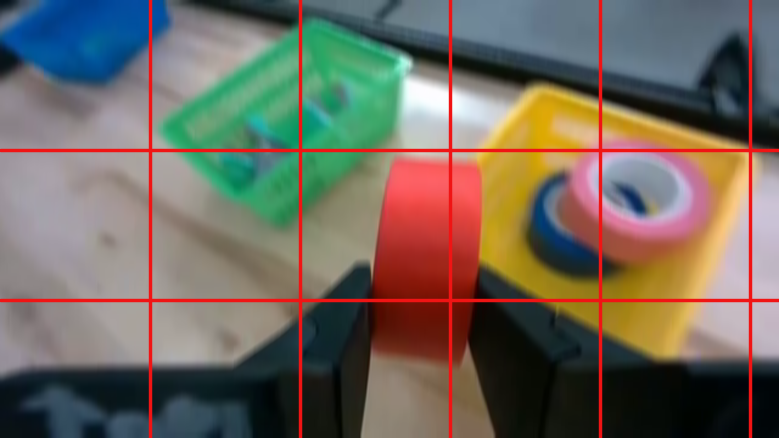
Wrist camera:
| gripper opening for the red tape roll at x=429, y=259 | 2.4 centimetres |
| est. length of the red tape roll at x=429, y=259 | 5.4 centimetres |
